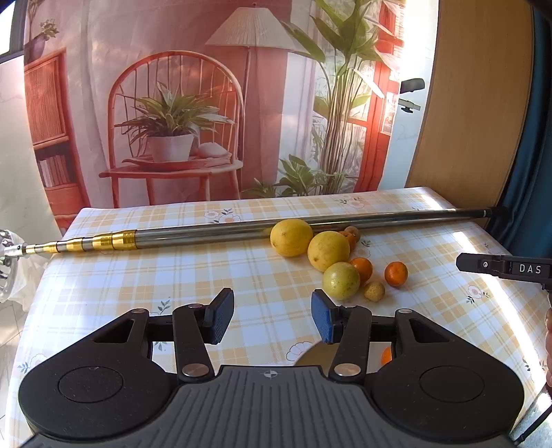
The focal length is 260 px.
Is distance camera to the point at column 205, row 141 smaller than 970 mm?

Yes

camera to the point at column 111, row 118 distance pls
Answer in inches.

23.3 in

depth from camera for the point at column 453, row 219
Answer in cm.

49.4 cm

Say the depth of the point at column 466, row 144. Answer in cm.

54.9 cm

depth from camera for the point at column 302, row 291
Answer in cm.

32.7 cm

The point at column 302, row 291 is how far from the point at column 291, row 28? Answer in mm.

669 mm

